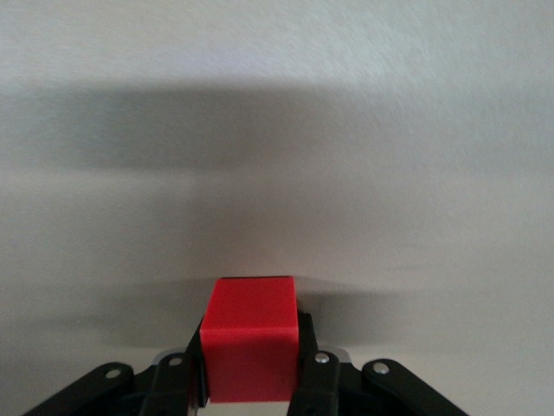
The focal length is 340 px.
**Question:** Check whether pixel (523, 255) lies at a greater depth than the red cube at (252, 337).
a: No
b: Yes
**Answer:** b

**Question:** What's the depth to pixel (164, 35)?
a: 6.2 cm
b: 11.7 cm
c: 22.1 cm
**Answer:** b

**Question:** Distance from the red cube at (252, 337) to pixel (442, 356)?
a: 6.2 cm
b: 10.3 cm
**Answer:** b

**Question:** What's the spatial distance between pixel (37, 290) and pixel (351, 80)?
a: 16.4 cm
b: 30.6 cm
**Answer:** a

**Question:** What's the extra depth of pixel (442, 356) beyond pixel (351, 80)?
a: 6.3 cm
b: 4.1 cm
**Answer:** b

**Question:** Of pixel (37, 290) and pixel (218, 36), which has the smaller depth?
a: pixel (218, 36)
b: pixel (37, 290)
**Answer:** a

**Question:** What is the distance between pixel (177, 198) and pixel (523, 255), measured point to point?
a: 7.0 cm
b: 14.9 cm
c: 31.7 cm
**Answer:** b

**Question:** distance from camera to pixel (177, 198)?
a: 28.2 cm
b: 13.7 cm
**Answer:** b

